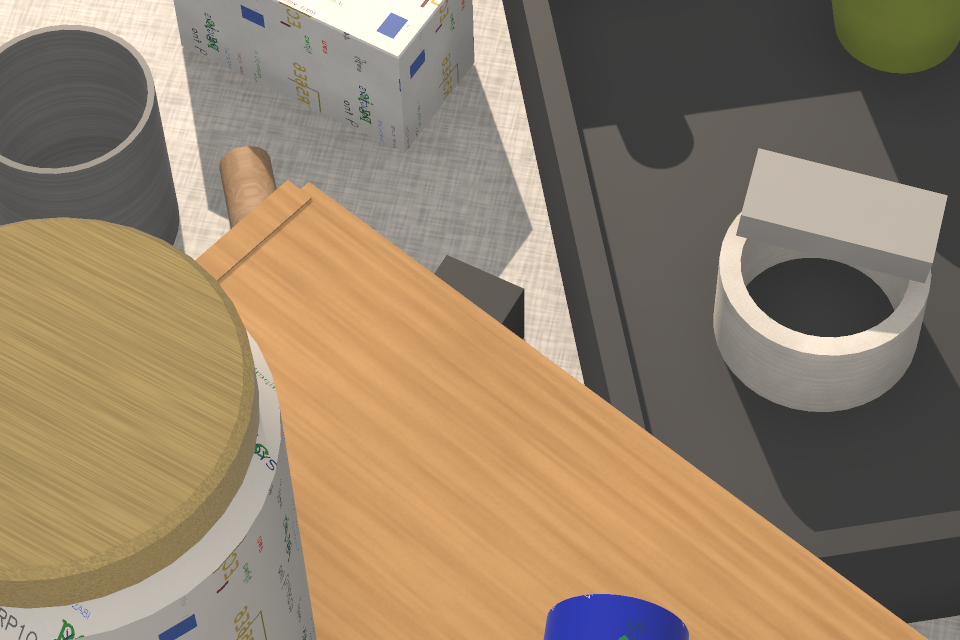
> Please determine how far apart point (168, 569) and the block at (842, 215) are.
703 mm
> Estimate the camera's range to the block at (842, 215).
1155 mm
> Need to know if point (168, 569) is further from the camera than point (908, 291). (Y/N)
N
> Estimate how far from the lens point (559, 92) is.
1195 mm
